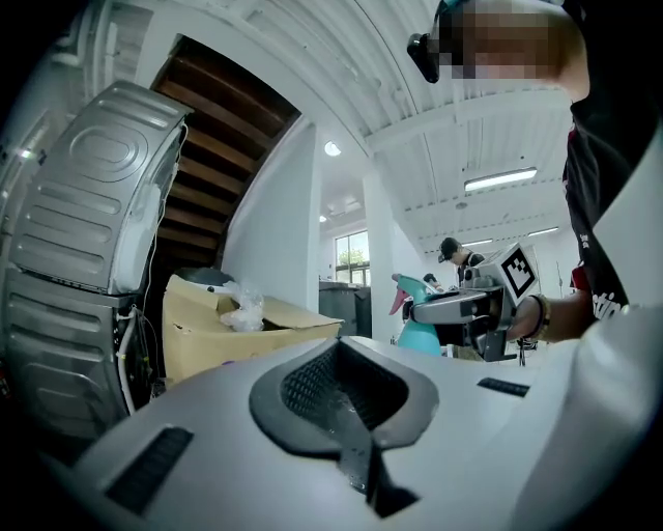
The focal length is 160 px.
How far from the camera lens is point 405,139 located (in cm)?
134.8

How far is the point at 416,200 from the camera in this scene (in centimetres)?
273.3

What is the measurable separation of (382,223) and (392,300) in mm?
798

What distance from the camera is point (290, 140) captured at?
1.428 metres

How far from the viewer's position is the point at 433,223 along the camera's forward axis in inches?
142.92

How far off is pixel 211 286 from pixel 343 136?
1.757 m

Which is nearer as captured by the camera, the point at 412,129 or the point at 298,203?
the point at 298,203

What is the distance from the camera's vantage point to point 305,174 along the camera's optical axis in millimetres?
1065

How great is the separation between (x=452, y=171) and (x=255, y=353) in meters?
3.050

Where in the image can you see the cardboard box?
(207,331)

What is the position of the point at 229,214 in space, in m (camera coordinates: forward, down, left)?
(1.583, -0.565, 1.202)

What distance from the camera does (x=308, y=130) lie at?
1239 mm

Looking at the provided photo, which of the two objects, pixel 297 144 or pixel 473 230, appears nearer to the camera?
pixel 297 144

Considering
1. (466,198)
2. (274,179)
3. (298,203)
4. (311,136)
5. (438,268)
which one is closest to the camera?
(298,203)

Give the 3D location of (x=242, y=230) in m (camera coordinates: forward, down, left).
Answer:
(1.642, -0.369, 1.039)

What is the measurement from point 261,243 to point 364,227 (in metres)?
2.987

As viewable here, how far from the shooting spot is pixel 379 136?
143.3cm

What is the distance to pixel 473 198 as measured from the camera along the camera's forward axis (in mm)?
2313
